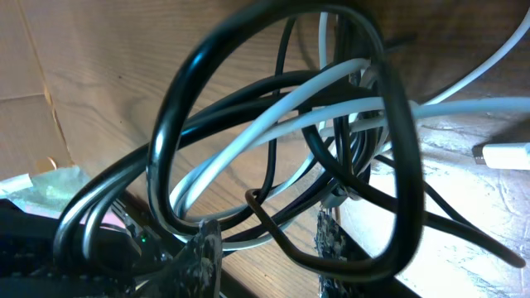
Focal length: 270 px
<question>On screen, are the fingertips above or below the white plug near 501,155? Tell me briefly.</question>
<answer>In the camera image, the fingertips are below the white plug near 501,155.</answer>
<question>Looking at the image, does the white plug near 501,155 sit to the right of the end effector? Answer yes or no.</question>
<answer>Yes.</answer>
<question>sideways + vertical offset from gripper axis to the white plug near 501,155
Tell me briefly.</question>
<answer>Move 4.0 in right and 0.8 in up.</answer>
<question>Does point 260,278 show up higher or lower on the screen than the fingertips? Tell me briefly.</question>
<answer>In the camera image, point 260,278 appears lower than the fingertips.</answer>
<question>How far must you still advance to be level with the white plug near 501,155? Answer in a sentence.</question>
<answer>Along the gripper's pointing direction, the white plug near 501,155 lies ahead of the fingertips by 1.2 in.</answer>
